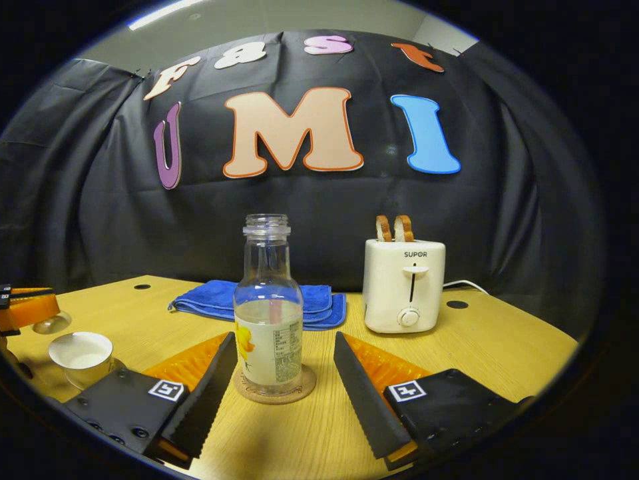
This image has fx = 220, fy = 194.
Input: Estimate the camera's range to the white toaster near (404, 287).
Output: Roughly 11.4 inches
Input: Is the round cork coaster near (307, 383) less than 14 inches out from the lens? Answer yes or no.
Output: Yes
Input: How far away from the viewer does point (290, 185) sit?
Output: Roughly 20.7 inches
Input: Is point (227, 187) more distant from the camera than 11 inches? Answer yes or no.
Output: Yes
Input: What's the camera's distance to point (413, 179)?
Output: Roughly 19.4 inches
